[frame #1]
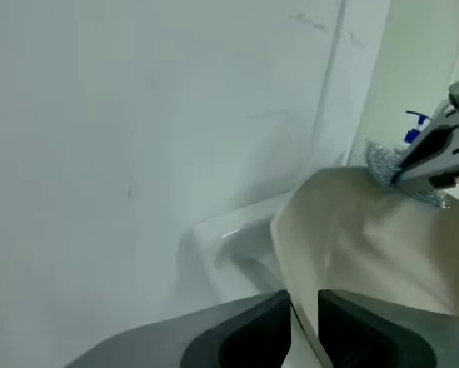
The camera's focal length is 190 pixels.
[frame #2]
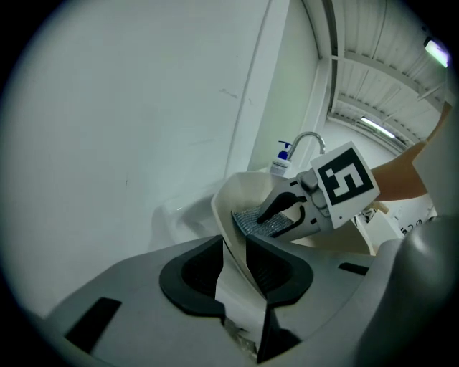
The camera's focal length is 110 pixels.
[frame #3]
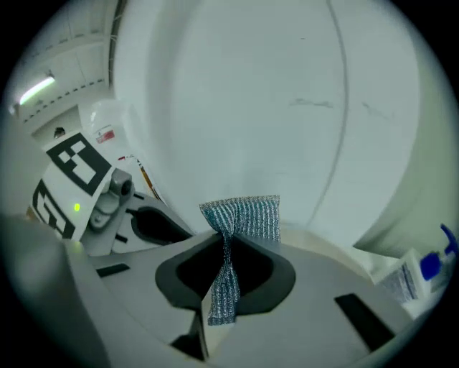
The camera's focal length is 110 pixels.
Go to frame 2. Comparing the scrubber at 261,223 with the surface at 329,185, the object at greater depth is the scrubber at 261,223.
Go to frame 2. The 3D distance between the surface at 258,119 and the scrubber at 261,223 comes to 25 cm.
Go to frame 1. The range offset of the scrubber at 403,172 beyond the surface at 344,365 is 10 cm.
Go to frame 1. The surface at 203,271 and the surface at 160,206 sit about 11 cm from each other.
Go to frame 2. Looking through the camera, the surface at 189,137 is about 16 cm away.
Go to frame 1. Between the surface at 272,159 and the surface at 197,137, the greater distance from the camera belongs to the surface at 272,159.
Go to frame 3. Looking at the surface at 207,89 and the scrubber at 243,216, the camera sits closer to the scrubber at 243,216.
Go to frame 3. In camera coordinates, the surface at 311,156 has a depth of 11 cm.
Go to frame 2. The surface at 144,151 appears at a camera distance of 12 cm.
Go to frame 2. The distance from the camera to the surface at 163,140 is 13 cm.
